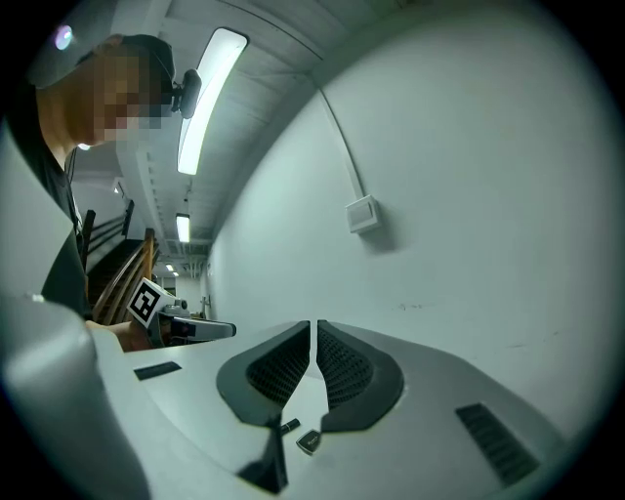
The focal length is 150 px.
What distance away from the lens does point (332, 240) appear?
521 mm

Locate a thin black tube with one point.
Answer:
[290, 427]

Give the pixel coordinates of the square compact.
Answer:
(310, 442)

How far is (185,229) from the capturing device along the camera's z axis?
2003mm

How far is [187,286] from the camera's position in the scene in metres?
3.999

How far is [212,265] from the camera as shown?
107.89 inches

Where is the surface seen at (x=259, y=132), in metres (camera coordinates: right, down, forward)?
(-0.508, -1.151, 1.189)

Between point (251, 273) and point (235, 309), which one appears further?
point (235, 309)

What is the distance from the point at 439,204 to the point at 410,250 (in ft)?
0.442

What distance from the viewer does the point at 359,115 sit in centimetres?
43.5

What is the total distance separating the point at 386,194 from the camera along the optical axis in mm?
382

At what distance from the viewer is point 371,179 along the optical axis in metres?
0.415

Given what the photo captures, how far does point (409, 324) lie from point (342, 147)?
2.034 feet

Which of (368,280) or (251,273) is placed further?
(251,273)

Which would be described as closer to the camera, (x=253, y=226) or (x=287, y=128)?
(x=287, y=128)

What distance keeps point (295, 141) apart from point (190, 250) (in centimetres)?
403.0

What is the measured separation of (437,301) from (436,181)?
0.292 metres

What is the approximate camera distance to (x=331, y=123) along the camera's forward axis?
534 millimetres

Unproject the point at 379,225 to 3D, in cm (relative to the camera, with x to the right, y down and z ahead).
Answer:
(18.7, -6.5, 37.9)
